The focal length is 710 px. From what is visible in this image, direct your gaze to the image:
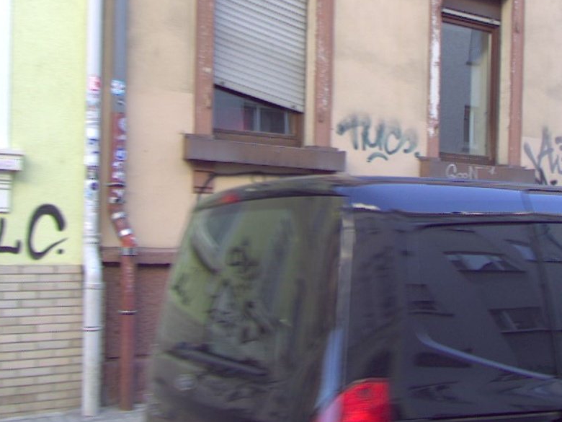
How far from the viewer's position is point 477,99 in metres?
8.12

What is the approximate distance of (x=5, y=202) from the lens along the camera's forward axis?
517 centimetres

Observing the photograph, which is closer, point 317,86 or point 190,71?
point 190,71

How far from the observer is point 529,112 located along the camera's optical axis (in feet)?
25.9

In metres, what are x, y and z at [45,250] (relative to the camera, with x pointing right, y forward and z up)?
(-1.75, 5.30, -0.29)

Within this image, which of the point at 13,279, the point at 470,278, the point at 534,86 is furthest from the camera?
the point at 534,86

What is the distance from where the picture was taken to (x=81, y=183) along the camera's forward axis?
5.33 metres

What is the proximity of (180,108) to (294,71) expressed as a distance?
4.20ft

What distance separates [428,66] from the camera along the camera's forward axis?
23.6 ft

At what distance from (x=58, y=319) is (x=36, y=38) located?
1.98 metres

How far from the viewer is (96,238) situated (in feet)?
18.0

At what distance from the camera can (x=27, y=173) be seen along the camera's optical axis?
5.23 metres

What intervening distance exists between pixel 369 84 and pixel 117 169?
2616 millimetres

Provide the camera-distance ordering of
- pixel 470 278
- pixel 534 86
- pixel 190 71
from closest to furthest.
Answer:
1. pixel 470 278
2. pixel 190 71
3. pixel 534 86

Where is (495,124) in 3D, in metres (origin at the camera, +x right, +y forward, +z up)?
(2.37, 7.83, 0.91)

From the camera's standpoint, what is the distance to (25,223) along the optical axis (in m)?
5.22

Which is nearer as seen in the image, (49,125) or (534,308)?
(534,308)

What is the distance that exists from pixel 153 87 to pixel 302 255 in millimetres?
4163

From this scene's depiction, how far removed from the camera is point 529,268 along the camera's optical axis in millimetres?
2102

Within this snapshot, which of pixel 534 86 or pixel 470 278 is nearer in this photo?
pixel 470 278

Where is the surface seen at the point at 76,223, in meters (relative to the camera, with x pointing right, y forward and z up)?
(-1.55, 5.42, -0.09)

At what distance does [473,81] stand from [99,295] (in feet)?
16.4

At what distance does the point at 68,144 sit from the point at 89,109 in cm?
30
